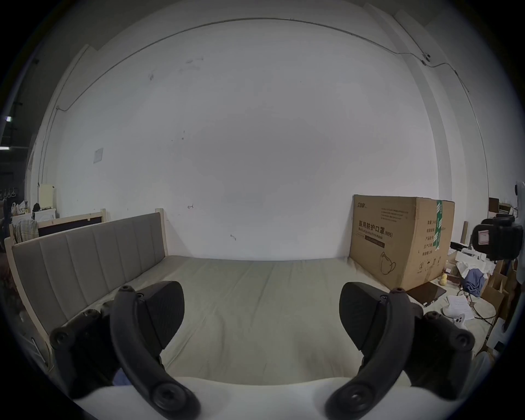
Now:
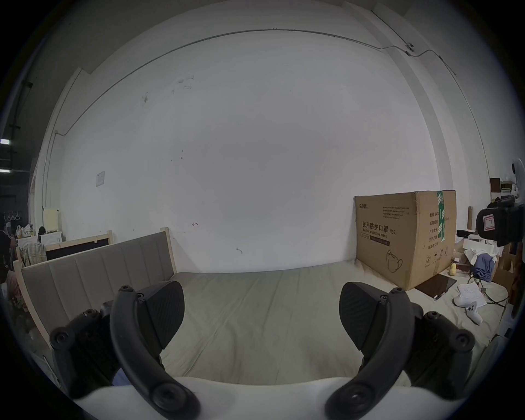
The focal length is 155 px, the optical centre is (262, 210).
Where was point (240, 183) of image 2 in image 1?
[240, 169]
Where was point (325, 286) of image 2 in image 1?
[317, 282]
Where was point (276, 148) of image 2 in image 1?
[280, 138]
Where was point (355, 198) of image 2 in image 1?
[354, 196]
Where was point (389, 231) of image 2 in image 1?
[385, 233]
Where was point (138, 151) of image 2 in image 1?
[138, 130]
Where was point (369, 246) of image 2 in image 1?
[363, 245]
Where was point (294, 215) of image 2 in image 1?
[291, 207]
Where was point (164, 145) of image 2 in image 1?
[165, 124]
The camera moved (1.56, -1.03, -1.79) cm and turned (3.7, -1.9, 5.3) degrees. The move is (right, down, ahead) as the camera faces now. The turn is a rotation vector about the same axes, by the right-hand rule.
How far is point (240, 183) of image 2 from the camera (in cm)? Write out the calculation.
Same point in image 1: (240, 169)
Lens distortion: small
With the camera's turn undone = (240, 169) rotated by (-3.7, 1.9, -5.3) degrees = (242, 182)
Disparity in x = 242 - 240 = 2 px, too small to triangulate
Estimated depth: about 111.4 cm
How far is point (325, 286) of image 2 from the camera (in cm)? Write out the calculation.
Same point in image 1: (317, 282)
Lens distortion: too large to triangulate
Estimated depth: about 75.5 cm
